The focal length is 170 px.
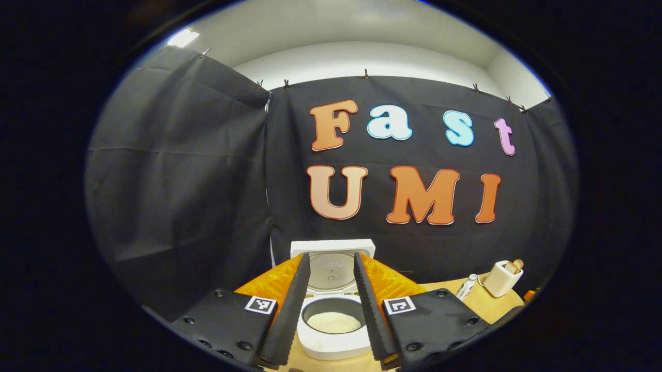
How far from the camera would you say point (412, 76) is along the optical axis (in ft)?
2.305

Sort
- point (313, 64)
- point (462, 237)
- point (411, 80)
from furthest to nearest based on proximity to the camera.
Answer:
point (313, 64) > point (411, 80) > point (462, 237)

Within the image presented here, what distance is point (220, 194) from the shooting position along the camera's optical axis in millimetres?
631

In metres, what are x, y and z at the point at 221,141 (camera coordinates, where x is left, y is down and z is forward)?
(0.527, -0.246, 0.643)

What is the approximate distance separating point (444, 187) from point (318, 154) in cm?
66.2

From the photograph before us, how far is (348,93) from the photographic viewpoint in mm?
806

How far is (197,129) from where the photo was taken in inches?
20.12

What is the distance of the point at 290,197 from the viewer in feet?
3.022

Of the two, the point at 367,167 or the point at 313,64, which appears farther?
the point at 313,64

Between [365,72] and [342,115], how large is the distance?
42.2 cm

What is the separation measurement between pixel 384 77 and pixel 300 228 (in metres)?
1.143

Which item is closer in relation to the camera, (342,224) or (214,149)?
(214,149)

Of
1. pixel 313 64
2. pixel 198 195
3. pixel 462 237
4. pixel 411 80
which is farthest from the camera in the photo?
pixel 313 64

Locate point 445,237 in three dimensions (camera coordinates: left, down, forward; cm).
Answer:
(-56.6, 28.8, 63.1)

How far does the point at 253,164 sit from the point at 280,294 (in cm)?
89.2

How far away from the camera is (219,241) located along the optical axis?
1.936 feet

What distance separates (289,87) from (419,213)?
1.196 metres

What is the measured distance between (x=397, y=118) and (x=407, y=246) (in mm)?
730

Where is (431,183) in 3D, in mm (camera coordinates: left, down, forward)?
(-471, -14, 666)

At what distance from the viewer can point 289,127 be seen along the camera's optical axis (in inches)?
36.55

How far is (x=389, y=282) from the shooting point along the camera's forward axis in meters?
0.091

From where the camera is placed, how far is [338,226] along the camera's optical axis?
0.821 metres

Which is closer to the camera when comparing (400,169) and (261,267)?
(400,169)
